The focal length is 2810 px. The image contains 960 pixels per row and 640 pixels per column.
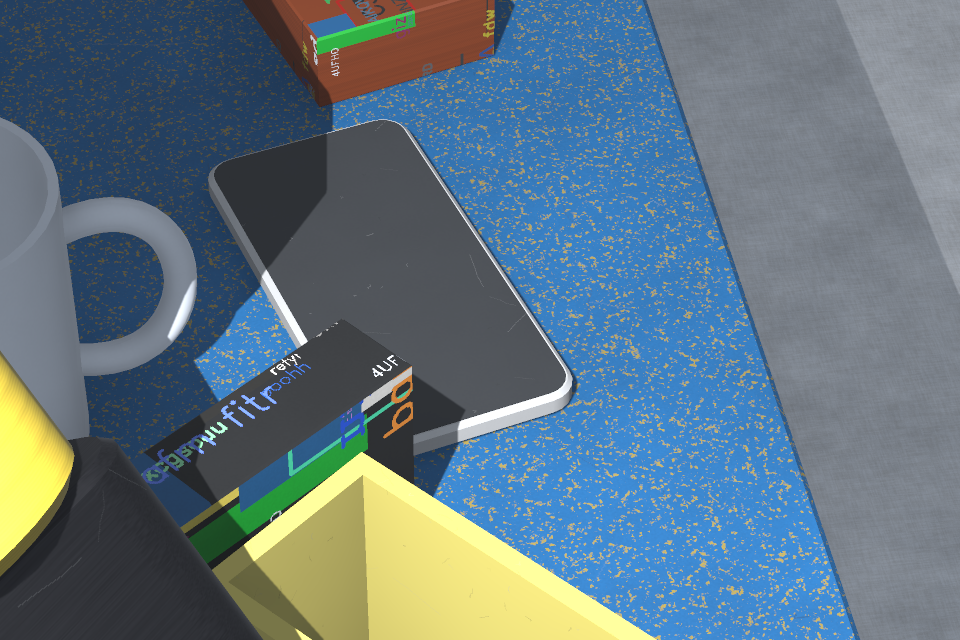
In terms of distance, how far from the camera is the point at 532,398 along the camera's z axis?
85.1cm

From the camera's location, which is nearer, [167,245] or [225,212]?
[167,245]

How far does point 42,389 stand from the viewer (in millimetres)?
805

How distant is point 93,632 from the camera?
0.494m

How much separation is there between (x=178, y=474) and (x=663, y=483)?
16.4 cm

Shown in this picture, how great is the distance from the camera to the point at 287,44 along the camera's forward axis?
3.211 ft

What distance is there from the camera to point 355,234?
90.7cm

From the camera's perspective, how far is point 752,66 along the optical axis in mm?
2355

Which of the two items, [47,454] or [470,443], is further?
[470,443]

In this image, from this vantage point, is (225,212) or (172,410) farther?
(225,212)

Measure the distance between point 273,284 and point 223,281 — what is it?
0.070ft

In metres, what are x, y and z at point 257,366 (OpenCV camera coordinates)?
(-0.069, 0.014, 0.873)

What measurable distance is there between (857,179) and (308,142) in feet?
4.447

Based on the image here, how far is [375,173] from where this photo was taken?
0.929 metres

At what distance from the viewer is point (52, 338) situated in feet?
2.625

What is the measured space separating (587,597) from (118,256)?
26.4 centimetres

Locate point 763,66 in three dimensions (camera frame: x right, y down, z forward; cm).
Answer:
(23.7, -21.2, 235.5)

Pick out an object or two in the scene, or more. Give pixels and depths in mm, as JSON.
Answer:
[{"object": "mug", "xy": [47, 283], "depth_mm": 787}]
